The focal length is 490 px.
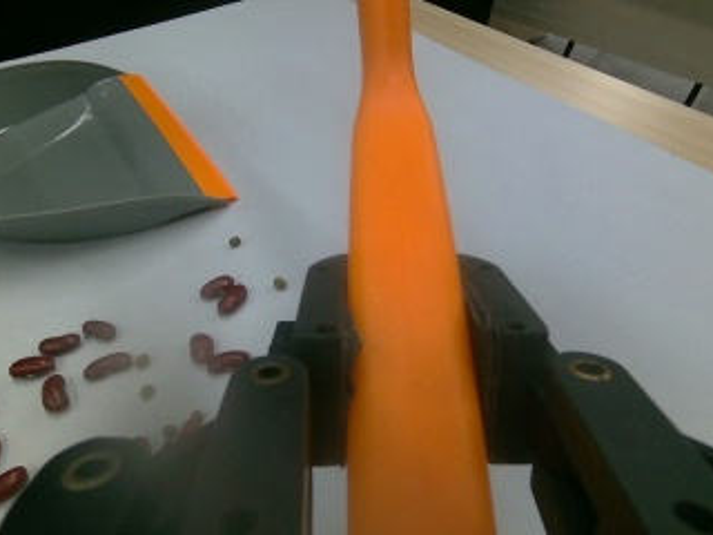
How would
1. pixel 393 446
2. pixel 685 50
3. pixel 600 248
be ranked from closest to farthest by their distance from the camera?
pixel 393 446 → pixel 600 248 → pixel 685 50

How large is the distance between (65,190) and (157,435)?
0.165 metres

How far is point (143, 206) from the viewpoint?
227mm

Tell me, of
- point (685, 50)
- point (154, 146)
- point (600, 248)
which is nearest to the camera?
point (600, 248)

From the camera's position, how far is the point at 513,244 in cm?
22.9

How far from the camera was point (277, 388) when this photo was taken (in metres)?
0.066

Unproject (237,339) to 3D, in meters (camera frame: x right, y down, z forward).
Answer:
(-0.048, 0.029, 0.195)

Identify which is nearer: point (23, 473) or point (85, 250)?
point (23, 473)

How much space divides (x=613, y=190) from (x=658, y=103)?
14.7 cm

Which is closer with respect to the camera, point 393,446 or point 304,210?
point 393,446

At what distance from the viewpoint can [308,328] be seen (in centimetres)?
7.7

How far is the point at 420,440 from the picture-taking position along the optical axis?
7.1 cm

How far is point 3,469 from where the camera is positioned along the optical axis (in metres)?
0.162

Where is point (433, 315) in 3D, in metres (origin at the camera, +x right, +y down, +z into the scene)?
(0.013, 0.008, 0.082)

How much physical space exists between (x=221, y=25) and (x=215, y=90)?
119mm

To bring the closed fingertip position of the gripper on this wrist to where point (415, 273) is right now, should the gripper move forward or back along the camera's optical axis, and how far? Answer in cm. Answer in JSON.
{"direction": "back", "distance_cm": 2.9}

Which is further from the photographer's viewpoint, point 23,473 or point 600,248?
point 600,248

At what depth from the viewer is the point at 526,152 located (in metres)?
0.279

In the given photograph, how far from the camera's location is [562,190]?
10.01 inches

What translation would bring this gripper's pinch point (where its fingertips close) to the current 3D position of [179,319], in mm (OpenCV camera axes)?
(-83, 16, 91)

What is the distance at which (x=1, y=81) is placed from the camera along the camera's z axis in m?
0.304

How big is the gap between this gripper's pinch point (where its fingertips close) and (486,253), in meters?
0.124

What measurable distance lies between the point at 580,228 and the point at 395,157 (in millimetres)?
174

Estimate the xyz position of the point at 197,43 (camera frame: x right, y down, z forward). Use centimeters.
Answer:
(-13.2, -18.6, 40.0)

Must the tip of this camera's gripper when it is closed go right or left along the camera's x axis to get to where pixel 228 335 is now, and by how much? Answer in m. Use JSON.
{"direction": "left", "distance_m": 0.061}

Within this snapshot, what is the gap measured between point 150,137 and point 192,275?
0.387 ft

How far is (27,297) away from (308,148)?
16.3 cm
